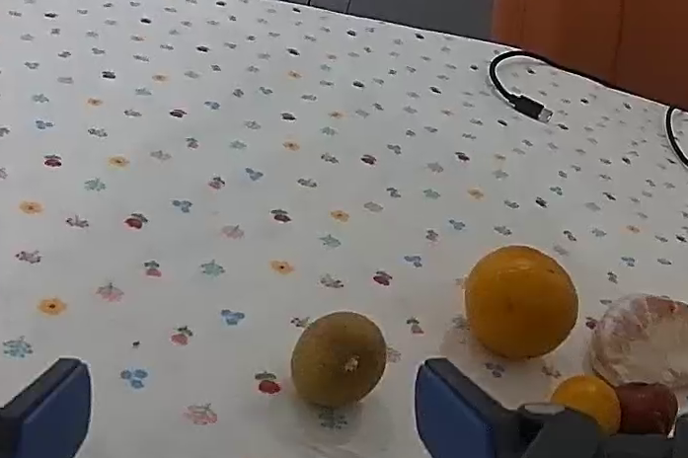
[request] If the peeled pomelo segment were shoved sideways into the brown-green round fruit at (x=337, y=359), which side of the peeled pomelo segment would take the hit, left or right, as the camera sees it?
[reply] Left
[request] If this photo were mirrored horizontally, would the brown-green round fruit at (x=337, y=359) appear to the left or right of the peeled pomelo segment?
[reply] Right
